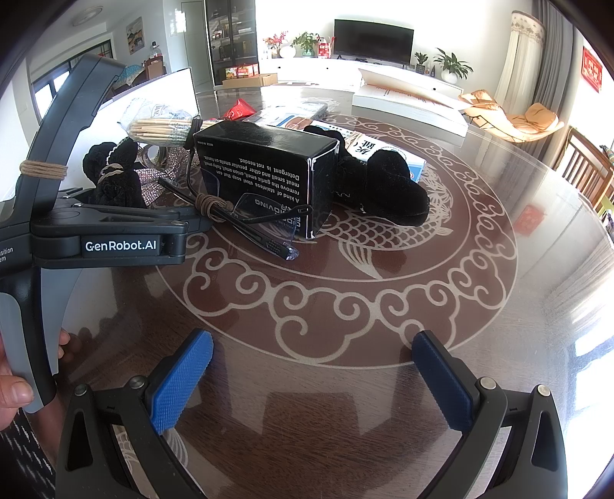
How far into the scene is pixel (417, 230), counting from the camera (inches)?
6.4 in.
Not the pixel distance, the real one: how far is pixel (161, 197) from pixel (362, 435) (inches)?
9.6 in.
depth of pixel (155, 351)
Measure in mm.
108 mm.
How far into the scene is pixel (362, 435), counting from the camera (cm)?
8.7 cm.
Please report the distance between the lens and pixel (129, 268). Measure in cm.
14.1 cm.
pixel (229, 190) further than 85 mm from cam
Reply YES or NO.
YES.
